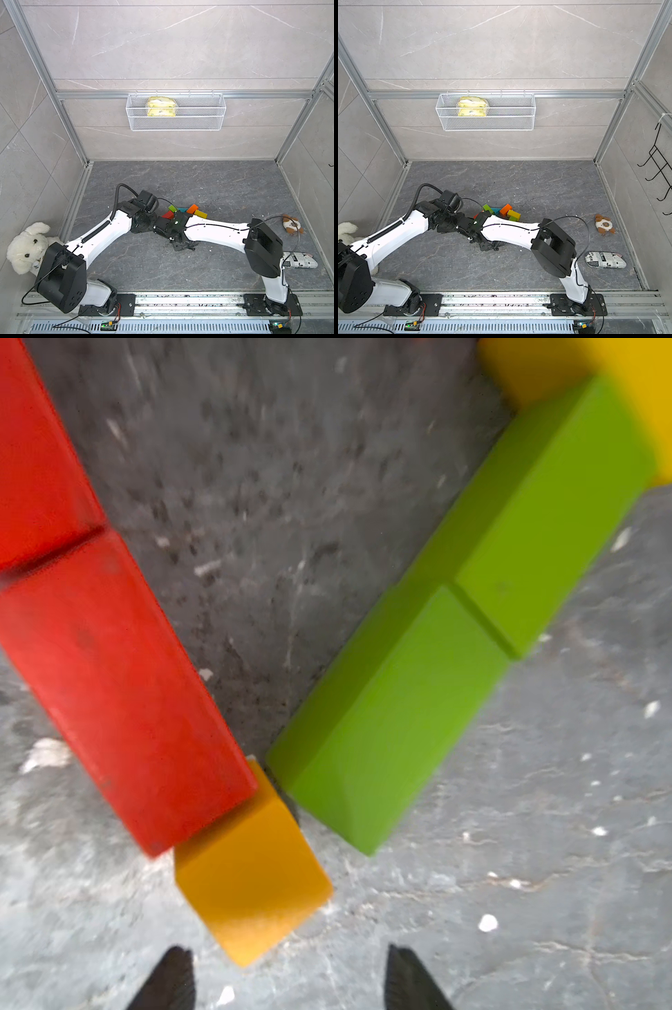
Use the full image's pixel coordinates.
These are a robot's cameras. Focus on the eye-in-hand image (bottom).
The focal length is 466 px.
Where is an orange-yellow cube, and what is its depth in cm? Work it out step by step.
Position in the image: (253, 870)
Endpoints: (215, 822), (294, 929)
Apparent size = √((294 - 215)² + (929 - 822)²) = 133 px
Real size ≈ 3.2 cm
Distance = focal length × real size / apparent size = 466 × 3.2 / 133 = 11.2 cm
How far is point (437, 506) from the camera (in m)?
0.14
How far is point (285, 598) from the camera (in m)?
0.13
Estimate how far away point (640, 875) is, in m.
0.19
